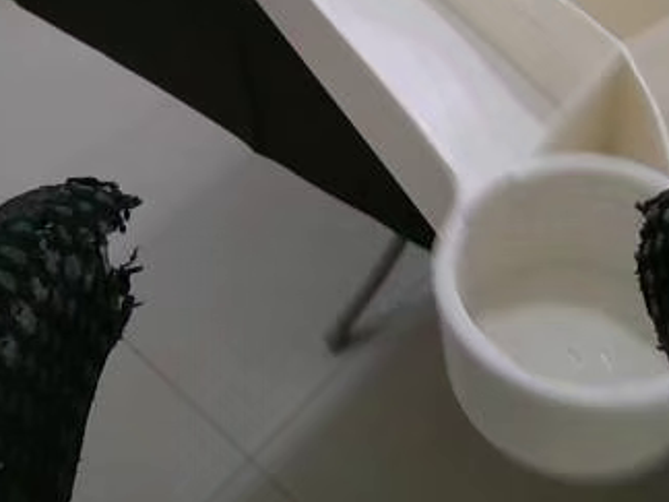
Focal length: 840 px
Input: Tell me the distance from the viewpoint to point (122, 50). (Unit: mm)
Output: 457
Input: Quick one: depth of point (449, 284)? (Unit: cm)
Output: 16.1
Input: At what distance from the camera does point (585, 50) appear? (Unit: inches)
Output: 8.1
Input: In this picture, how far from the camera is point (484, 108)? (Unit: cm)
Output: 23.3
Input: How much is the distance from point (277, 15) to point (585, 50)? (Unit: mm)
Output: 108
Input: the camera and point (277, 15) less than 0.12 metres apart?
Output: no
